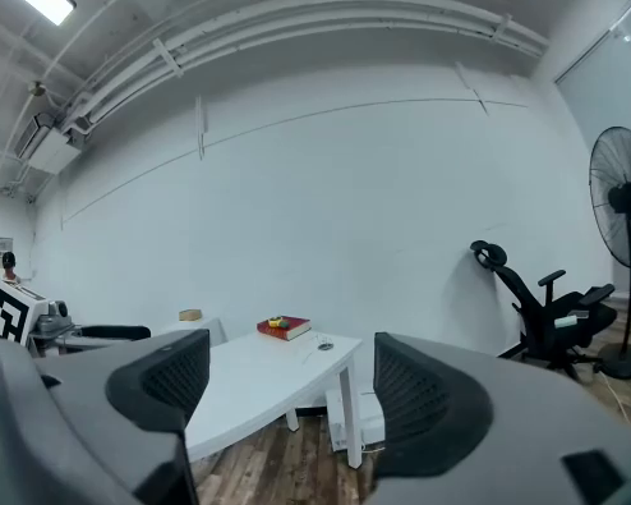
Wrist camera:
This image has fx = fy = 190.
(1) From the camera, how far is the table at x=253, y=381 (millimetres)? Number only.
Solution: 572
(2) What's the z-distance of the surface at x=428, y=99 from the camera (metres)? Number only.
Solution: 1.245
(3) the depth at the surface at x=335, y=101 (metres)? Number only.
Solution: 1.268
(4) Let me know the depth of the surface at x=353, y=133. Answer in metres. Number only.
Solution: 1.256
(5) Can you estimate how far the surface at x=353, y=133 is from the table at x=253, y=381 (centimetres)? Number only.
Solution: 154.1
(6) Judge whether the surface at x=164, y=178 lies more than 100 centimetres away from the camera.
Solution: yes
